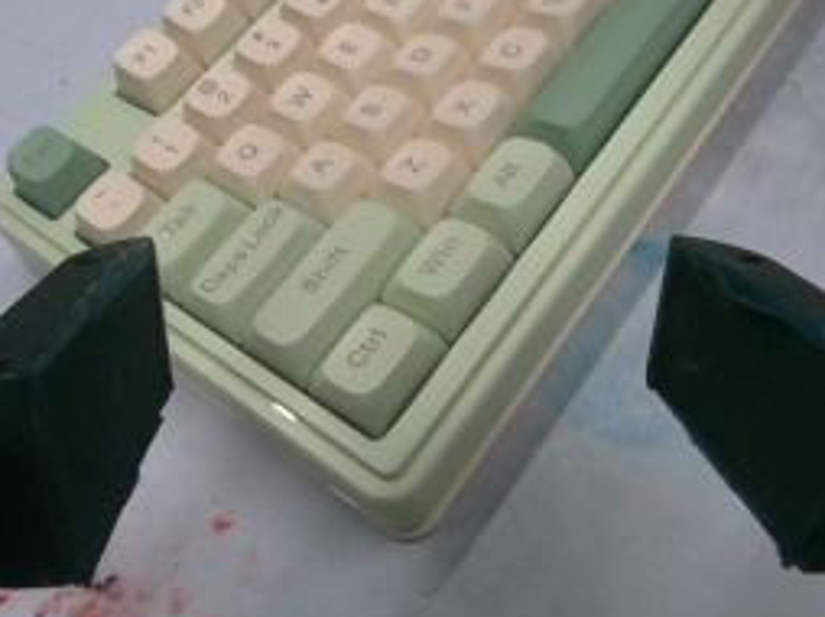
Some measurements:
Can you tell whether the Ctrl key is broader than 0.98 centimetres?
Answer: Yes.
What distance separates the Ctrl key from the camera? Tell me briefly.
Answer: Maybe 13.2 centimetres.
